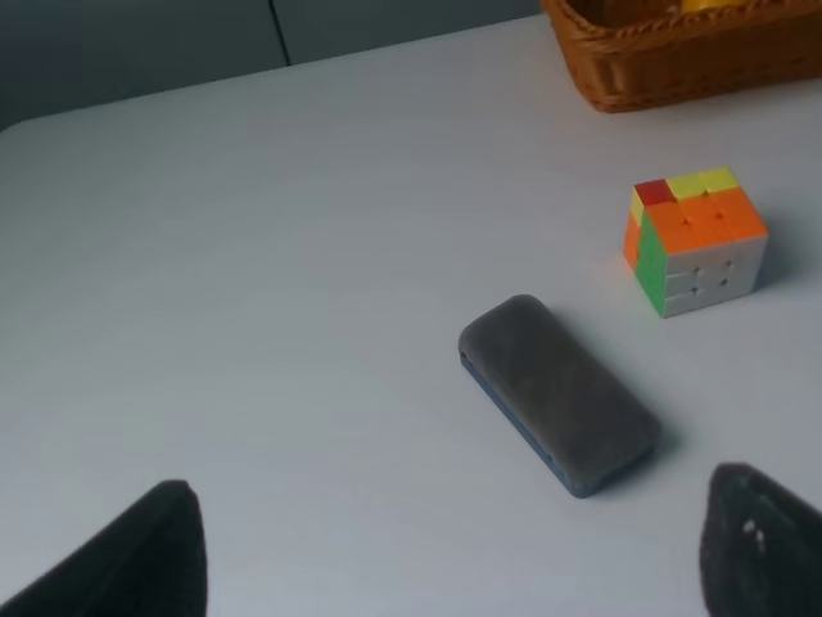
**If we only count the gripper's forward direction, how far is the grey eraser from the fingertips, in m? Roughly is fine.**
That'd be 0.25 meters.

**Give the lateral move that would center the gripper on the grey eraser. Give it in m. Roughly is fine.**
Something like 0.07 meters right.

